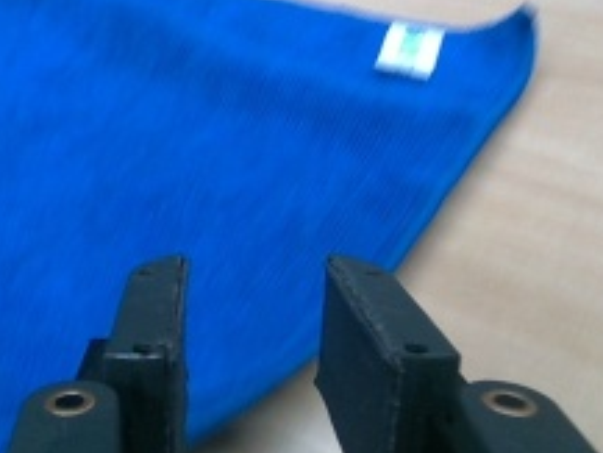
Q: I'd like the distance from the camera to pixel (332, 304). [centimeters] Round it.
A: 10
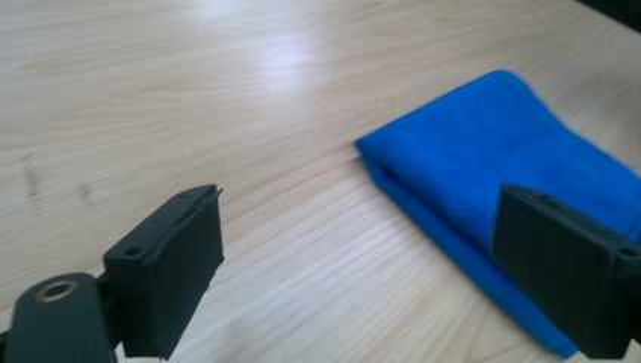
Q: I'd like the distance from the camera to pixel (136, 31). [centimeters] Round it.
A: 26
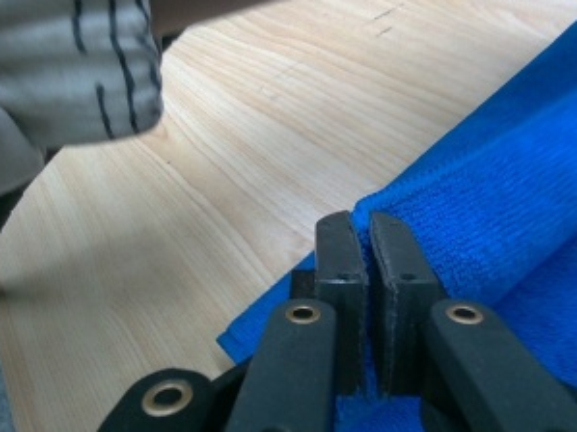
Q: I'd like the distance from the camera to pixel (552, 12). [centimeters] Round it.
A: 27
